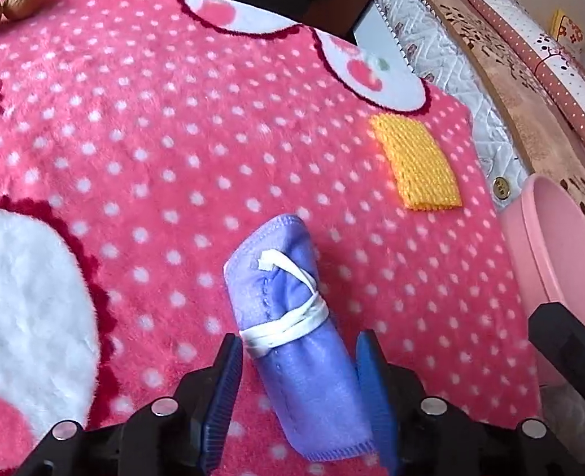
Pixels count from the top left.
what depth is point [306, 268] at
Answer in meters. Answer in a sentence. Measured from the camera, point [306, 268] is 0.135 m away.
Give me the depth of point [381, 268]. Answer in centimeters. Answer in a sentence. The distance from the camera to point [381, 268] is 18.6 cm.
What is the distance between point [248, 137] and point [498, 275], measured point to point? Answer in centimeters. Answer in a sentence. Going straight from point [248, 137] to point [498, 275] covers 19.3 cm.
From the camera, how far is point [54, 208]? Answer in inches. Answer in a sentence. Point [54, 208] is at a depth of 5.0 in.
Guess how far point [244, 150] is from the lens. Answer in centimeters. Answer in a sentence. Looking through the camera, point [244, 150] is about 18.6 cm away.
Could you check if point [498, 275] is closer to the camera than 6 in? Nope.
